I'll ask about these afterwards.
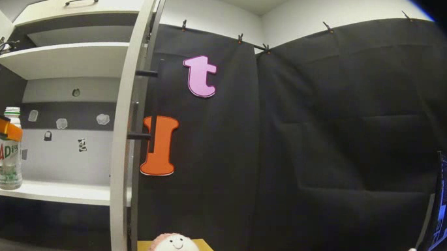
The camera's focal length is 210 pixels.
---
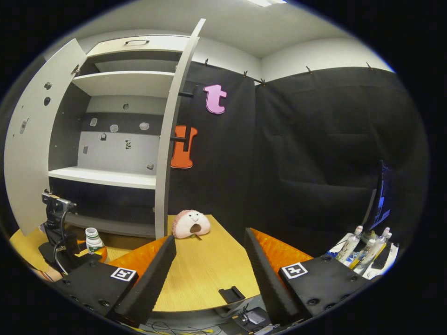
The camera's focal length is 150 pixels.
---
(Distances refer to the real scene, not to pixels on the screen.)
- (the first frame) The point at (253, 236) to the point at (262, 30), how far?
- Taking depth into account, the point at (253, 236) and the point at (262, 30) are 222.3 cm apart.
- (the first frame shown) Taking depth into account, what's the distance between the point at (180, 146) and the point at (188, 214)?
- The distance separating the point at (180, 146) and the point at (188, 214) is roughly 39.0 cm.
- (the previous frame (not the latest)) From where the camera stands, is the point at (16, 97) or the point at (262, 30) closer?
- When the point at (16, 97) and the point at (262, 30) are compared by distance to the camera, the closer is the point at (16, 97).
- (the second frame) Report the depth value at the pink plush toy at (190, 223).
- The z-distance from the camera to the pink plush toy at (190, 223) is 68.8 cm.
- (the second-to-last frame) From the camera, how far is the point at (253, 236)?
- The scene depth at the point at (253, 236) is 104.6 cm.
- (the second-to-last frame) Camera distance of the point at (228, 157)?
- The scene depth at the point at (228, 157) is 108.2 cm.
